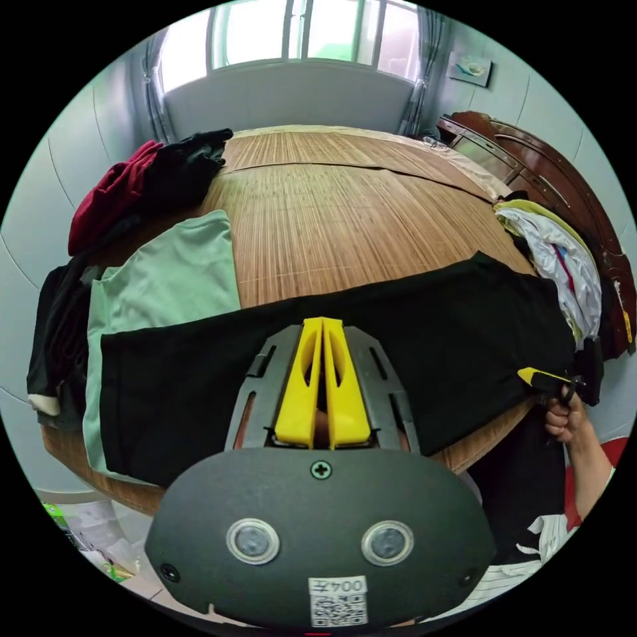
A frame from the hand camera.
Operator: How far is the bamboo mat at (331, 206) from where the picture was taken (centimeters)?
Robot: In camera coordinates, the bamboo mat at (331, 206) has a depth of 39 cm.
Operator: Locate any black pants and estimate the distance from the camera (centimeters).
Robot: (398, 331), 24 cm
